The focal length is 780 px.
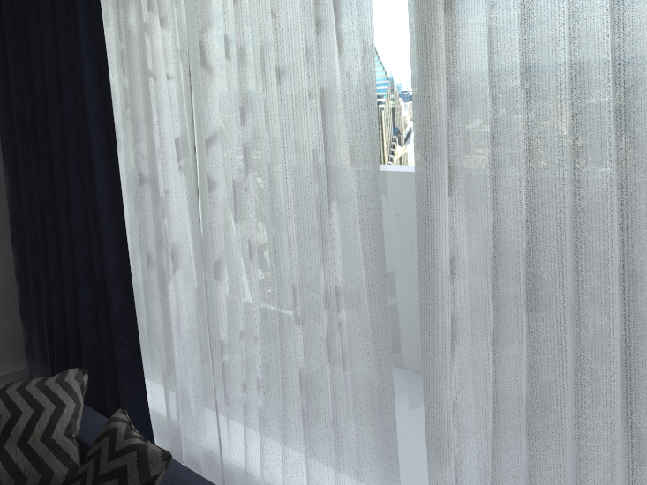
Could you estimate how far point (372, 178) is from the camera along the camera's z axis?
8.13 feet

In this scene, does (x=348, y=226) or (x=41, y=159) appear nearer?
(x=348, y=226)

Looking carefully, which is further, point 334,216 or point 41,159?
point 41,159

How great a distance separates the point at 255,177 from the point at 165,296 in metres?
1.02

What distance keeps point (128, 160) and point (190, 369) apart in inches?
41.5

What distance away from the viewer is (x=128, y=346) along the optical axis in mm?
3918

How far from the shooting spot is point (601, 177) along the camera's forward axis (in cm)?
186

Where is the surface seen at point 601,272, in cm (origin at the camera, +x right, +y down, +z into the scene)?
(67, 7, 190)

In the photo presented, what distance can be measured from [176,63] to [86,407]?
150cm

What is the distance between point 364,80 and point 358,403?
3.57ft

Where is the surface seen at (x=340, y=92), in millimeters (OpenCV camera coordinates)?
(55, -495, 2542)

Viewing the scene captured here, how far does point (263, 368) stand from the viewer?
310 centimetres

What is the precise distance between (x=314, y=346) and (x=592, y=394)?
1.14 metres

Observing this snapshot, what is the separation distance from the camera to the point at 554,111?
1.90 m

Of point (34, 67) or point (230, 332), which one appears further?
point (34, 67)

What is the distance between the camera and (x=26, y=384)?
116 inches

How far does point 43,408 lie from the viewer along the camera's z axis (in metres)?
2.89

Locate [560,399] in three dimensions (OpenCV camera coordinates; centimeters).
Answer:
(61, 40, 204)

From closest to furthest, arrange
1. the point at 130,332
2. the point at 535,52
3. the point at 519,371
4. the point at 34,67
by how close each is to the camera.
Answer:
the point at 535,52, the point at 519,371, the point at 130,332, the point at 34,67

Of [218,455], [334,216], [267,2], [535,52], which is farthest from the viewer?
[218,455]

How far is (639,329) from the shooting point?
5.88 feet

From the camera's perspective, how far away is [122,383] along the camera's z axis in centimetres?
399

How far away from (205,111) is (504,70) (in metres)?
1.41
